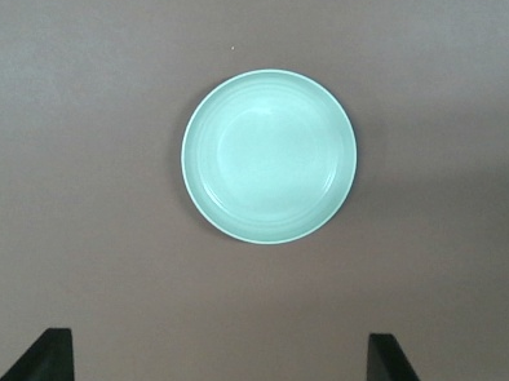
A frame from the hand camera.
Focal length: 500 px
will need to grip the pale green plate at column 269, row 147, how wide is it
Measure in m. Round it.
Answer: 0.18 m
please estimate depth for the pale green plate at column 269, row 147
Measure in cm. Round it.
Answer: 53 cm
